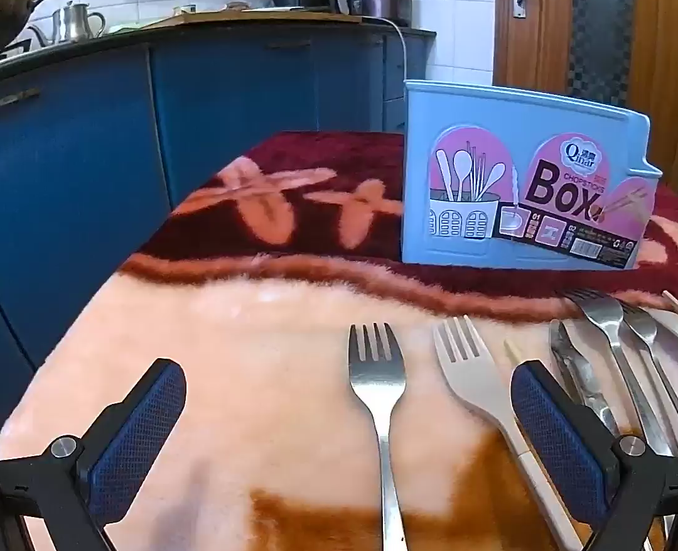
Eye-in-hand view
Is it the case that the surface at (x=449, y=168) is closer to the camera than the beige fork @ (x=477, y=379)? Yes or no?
no
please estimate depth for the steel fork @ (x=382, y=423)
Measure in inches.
6 in
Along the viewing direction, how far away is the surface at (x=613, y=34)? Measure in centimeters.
92 cm
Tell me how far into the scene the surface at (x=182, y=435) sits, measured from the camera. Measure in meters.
0.14 m
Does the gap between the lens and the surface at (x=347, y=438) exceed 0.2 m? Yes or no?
no
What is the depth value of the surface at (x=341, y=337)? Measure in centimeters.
19 cm
